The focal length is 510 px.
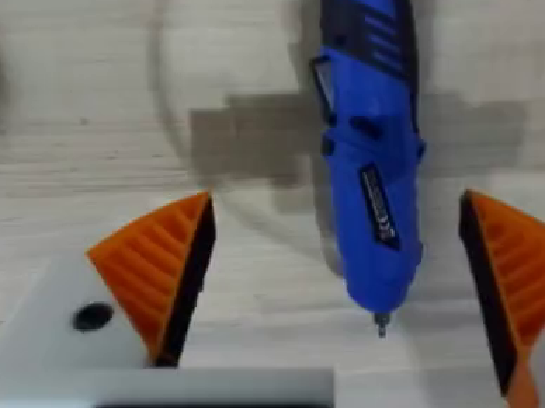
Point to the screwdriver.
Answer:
[363,121]

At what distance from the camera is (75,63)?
0.278 metres

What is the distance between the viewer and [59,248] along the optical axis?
32.2 cm

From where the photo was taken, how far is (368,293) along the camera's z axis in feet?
0.931

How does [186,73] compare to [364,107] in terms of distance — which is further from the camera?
[186,73]

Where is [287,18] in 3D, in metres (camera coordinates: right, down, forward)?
(0.008, -0.097, 0.265)

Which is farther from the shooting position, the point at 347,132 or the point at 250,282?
the point at 250,282

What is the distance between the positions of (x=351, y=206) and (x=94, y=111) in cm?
14.8

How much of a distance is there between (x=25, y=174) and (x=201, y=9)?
0.448ft

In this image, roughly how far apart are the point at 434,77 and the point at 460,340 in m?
0.184

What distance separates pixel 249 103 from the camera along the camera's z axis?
283 millimetres

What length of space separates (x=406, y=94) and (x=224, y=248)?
0.146 m

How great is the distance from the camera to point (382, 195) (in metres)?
0.258

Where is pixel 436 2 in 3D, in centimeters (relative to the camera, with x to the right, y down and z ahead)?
(8.6, -10.7, 25.9)

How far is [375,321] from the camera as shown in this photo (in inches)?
12.16

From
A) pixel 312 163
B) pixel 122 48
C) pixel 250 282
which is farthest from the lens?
pixel 250 282

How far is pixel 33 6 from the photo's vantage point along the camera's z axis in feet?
0.876

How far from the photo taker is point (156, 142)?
29.4cm
